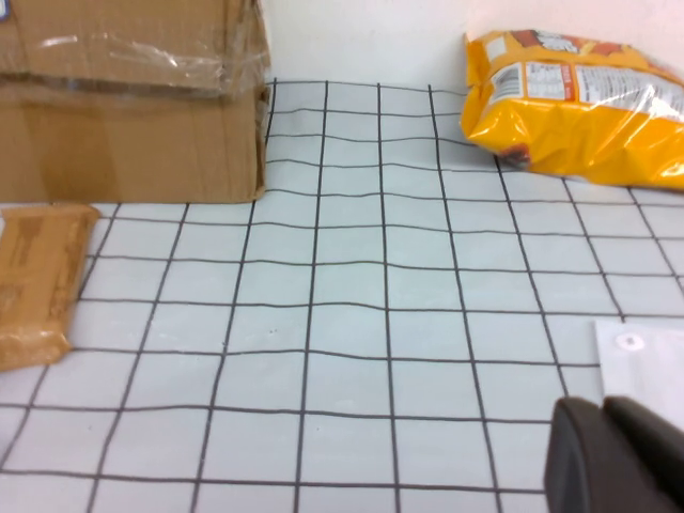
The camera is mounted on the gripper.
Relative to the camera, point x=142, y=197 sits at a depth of 18.8 in.
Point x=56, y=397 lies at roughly 14.0 in from the camera.
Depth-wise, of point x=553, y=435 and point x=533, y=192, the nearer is point x=553, y=435.
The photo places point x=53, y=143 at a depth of 17.3 in.
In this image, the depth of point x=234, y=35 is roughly 15.3 in.
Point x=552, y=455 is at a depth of 4.6 in.
